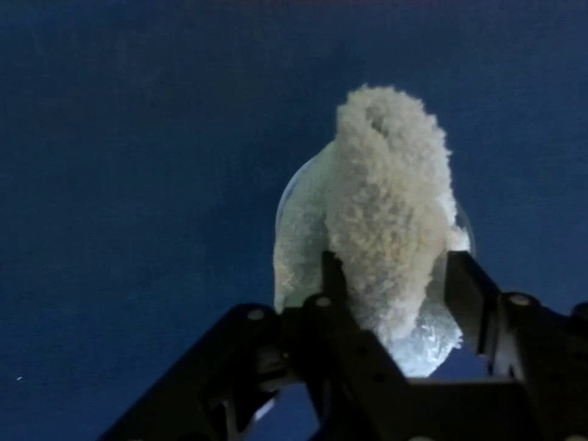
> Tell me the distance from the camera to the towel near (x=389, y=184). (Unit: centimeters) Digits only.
15.7
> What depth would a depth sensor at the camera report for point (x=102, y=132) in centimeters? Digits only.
27.1
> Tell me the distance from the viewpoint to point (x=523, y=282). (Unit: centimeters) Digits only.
29.9
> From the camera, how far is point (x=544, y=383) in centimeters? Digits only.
8.3
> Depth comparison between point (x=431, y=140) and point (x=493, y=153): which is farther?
point (x=493, y=153)
